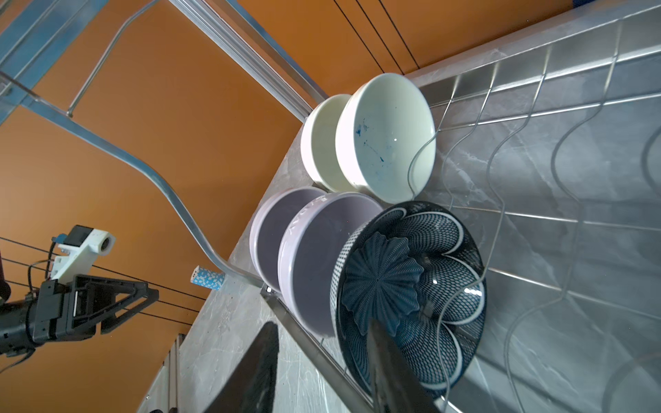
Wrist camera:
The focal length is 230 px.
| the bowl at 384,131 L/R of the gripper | right |
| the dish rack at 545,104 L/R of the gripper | right |
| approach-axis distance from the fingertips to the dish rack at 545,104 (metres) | 0.18 |
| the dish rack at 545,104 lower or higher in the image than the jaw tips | higher |
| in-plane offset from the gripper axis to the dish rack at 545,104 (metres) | 0.21 right; 0.07 up |
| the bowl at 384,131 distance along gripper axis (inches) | 8 |
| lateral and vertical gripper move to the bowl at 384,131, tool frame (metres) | 0.07 right; 0.04 up |
